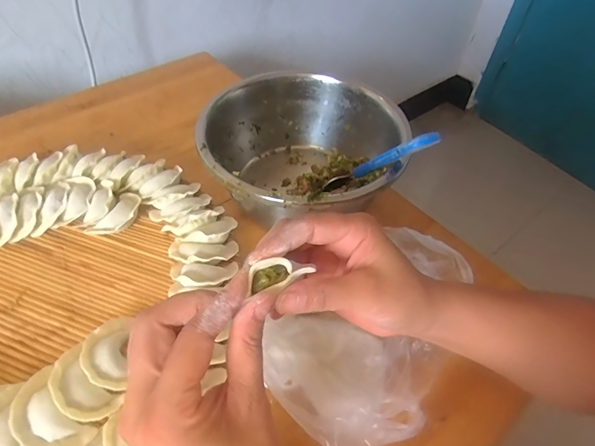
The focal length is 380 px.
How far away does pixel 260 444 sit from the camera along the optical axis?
17.5cm

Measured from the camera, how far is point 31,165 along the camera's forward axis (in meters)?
0.425

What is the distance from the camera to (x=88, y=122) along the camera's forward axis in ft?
1.730

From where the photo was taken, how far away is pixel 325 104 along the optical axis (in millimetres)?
470

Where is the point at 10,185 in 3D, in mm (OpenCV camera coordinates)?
(-319, -42, 417)

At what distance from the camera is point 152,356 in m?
0.179

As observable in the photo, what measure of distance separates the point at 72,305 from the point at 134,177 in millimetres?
147

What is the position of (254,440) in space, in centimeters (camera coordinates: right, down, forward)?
(-2.0, 10.0, 17.3)

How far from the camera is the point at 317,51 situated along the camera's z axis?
69.13 inches

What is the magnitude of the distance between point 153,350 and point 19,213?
0.304 m

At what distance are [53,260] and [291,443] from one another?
0.927ft

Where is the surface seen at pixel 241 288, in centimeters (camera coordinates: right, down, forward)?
(-2.9, 3.4, 19.3)

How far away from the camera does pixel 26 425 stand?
0.850ft

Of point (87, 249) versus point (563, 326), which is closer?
point (563, 326)

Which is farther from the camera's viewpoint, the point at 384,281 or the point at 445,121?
the point at 445,121

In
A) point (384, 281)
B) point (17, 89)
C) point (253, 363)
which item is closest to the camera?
point (253, 363)

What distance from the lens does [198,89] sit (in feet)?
2.049

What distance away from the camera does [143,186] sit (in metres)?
0.415

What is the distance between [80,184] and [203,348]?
1.077 ft

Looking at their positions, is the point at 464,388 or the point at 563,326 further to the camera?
the point at 464,388

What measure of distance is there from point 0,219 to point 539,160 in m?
1.604

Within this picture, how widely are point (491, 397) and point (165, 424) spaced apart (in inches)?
10.24

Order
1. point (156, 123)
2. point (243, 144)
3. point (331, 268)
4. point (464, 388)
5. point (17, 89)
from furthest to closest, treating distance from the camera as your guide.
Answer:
point (17, 89), point (156, 123), point (243, 144), point (464, 388), point (331, 268)
